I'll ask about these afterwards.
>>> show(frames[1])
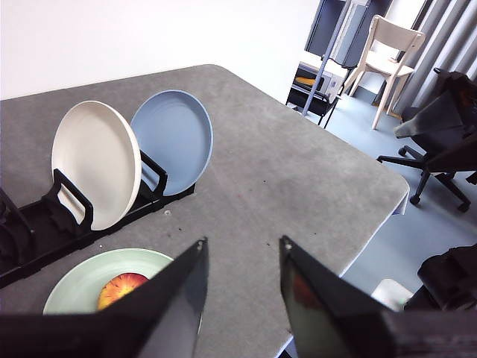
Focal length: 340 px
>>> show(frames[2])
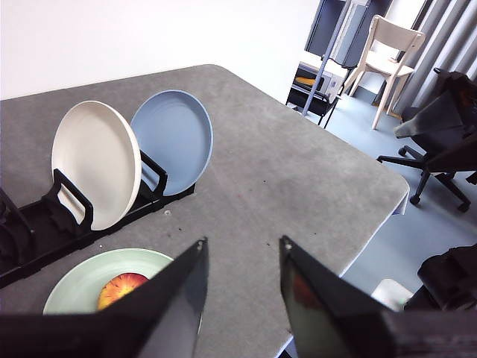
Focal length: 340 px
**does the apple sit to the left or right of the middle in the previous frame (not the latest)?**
left

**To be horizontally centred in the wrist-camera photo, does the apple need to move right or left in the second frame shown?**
right

